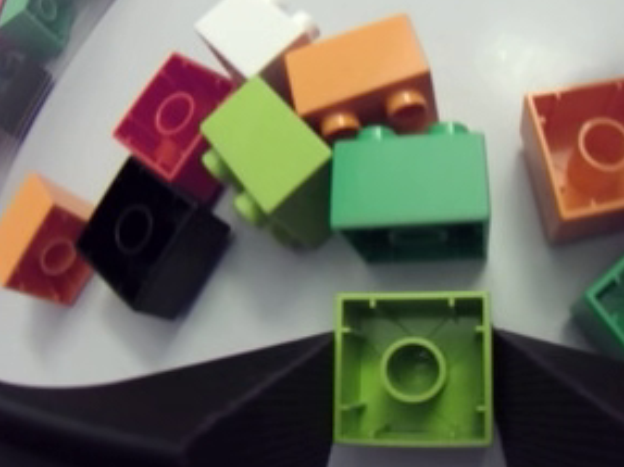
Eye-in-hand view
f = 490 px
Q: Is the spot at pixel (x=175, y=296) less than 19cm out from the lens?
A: yes
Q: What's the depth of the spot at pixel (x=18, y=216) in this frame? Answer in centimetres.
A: approx. 13.2cm
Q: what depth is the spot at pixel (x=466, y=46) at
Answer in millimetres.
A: approx. 136mm
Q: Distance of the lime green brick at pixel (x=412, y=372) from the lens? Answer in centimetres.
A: approx. 10.1cm
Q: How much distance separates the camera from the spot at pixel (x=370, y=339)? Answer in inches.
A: approx. 4.3in
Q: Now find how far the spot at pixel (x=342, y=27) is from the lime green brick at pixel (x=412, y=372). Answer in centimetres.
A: approx. 11.1cm
